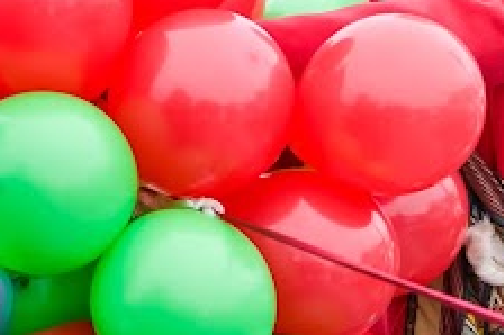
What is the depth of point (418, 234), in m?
2.619
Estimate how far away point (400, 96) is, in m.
2.377
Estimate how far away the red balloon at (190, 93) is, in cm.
229.2
